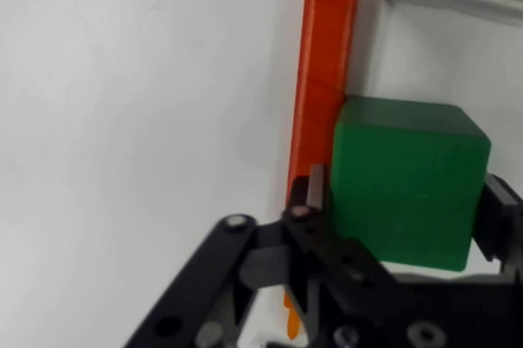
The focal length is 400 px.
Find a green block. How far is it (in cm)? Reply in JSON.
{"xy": [410, 145], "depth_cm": 13.6}
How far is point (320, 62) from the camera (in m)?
0.164
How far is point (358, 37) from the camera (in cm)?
17.2
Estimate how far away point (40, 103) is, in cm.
20.9
